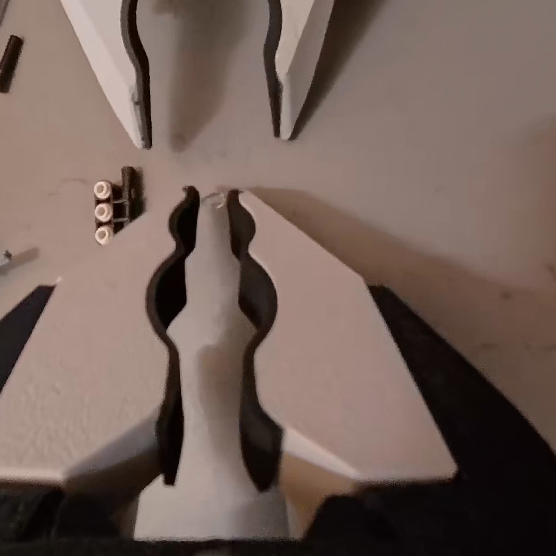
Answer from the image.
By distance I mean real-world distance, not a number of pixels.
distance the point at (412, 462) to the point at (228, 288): 4 inches.
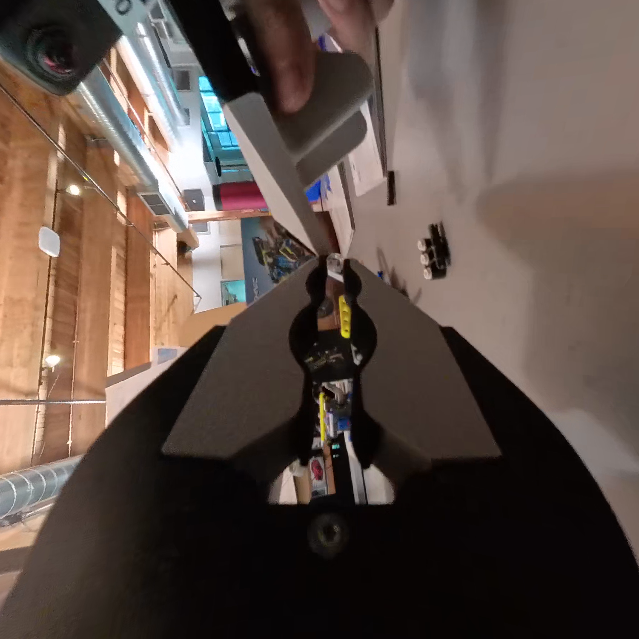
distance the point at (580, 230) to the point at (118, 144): 221 inches.
